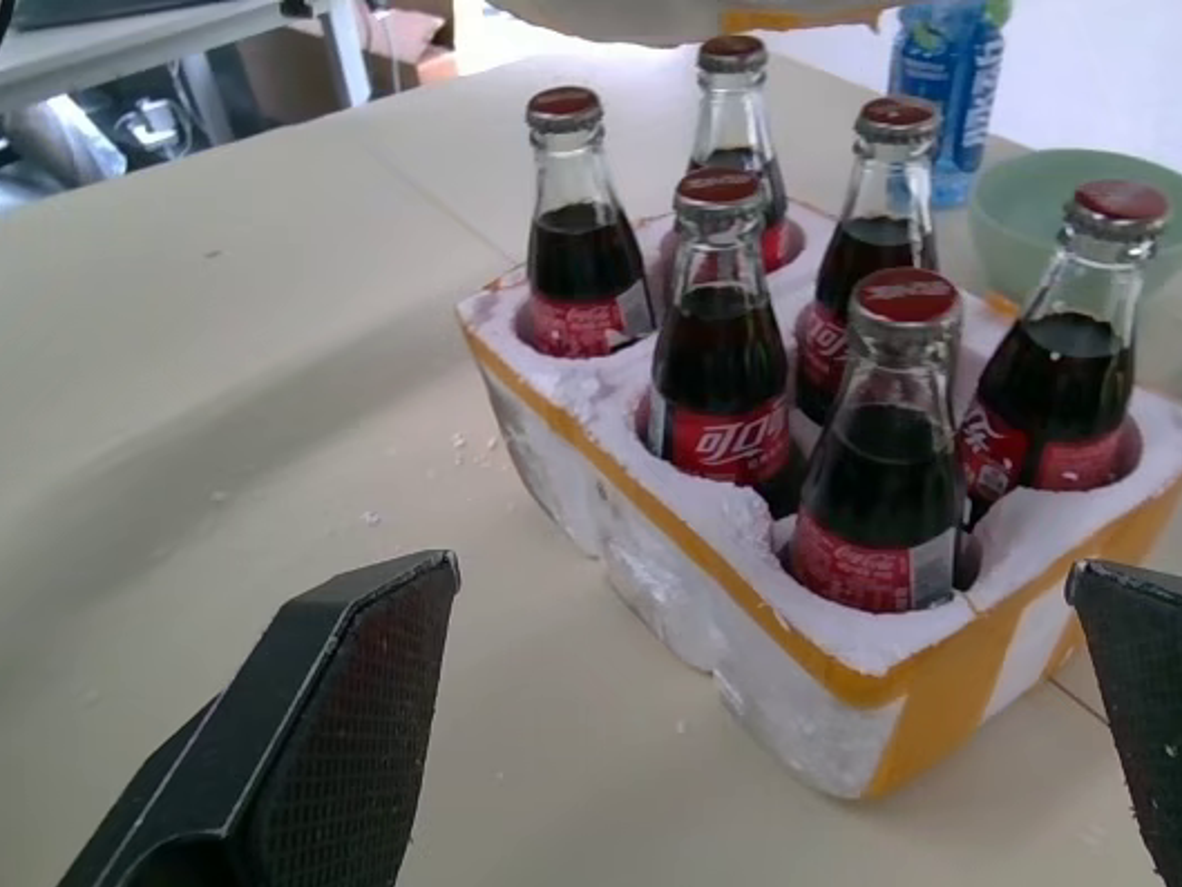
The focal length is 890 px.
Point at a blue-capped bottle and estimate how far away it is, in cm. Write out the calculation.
Location: (948, 77)
Opposite edges: (887, 88), (992, 108)
Apparent size = √((992 - 887)² + (108 - 88)²) = 107 px
Actual size ≈ 7.4 cm
Depth = focal length × actual size / apparent size = 890 × 7.4 / 107 = 61.6 cm
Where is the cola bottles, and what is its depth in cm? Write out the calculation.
Location: (881, 447)
Opposite edges: (855, 609), (947, 282)
Apparent size = √((947 - 855)² + (609 - 282)²) = 340 px
Actual size ≈ 9.4 cm
Depth = focal length × actual size / apparent size = 890 × 9.4 / 340 = 24.6 cm
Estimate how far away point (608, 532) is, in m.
0.349
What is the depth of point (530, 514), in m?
0.437
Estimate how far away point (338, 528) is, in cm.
44.2
